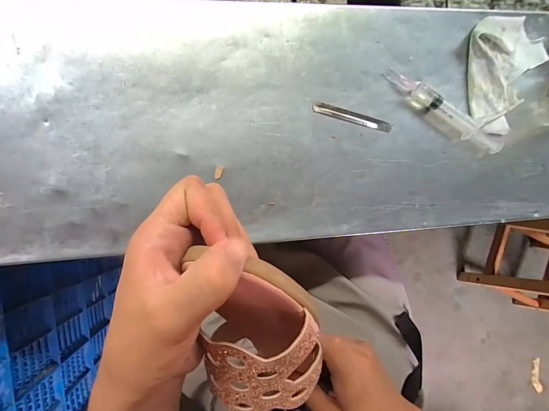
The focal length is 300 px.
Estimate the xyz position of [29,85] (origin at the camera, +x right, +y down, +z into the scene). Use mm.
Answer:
(-222, -109, 271)

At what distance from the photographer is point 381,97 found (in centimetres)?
33.0

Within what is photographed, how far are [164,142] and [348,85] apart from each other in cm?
20.0

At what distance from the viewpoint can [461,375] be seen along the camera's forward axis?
115.4cm

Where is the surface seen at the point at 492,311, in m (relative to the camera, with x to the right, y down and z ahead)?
(0.858, 0.419, 1.177)

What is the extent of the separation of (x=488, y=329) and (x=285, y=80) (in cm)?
136.2

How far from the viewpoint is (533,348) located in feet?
3.920

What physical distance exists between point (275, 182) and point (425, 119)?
194 millimetres

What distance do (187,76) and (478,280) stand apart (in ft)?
3.941

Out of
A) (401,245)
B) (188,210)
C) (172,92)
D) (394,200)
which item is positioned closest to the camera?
(188,210)

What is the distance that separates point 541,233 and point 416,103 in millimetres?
1199

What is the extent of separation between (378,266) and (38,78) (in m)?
0.437

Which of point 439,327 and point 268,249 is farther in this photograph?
point 439,327

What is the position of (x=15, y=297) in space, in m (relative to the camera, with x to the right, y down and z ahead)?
(-0.358, 0.128, 0.414)

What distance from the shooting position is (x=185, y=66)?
11.49 inches

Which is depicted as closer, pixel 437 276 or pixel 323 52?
pixel 323 52

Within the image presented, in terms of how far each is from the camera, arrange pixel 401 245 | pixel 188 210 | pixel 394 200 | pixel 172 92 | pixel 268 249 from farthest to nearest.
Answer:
pixel 401 245, pixel 268 249, pixel 394 200, pixel 172 92, pixel 188 210

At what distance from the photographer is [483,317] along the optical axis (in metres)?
1.182

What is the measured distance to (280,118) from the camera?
0.307 meters

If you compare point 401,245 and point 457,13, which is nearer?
point 457,13

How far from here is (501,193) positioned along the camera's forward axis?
345 mm

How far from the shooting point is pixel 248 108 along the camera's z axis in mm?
302

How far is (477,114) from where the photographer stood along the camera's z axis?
338 millimetres
